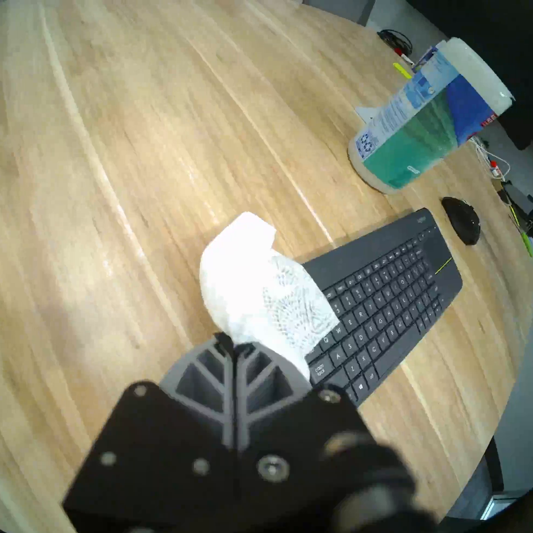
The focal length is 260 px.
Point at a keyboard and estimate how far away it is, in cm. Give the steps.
Pixel: (388, 283)
Edges: (346, 244), (401, 361)
Size in pixels = √((401 - 346)² + (361 - 244)²) = 129 px
Actual size ≈ 13.7 cm
Depth = focal length · actual size / size in pixels = 260 · 13.7 / 129 = 27.6 cm
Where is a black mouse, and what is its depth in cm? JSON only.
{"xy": [463, 218], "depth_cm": 42.9}
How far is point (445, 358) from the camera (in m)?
0.31
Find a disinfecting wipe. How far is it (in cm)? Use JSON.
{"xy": [453, 94], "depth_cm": 23.3}
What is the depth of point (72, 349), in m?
0.17
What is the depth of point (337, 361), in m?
0.22
